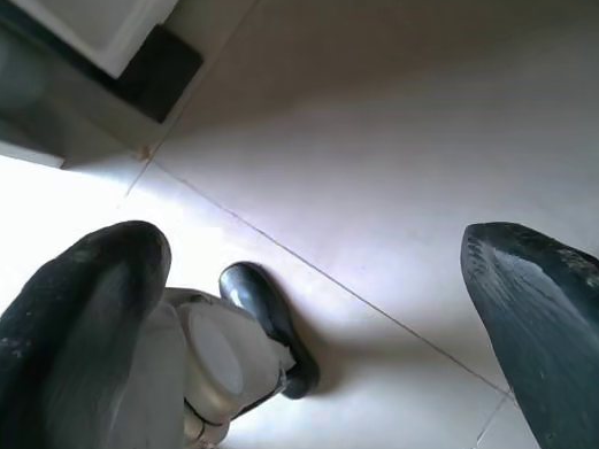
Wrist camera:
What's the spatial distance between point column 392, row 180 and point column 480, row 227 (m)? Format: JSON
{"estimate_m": 0.550}

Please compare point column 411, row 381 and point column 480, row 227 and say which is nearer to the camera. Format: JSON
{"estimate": "point column 480, row 227"}

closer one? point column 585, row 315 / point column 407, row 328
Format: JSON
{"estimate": "point column 585, row 315"}

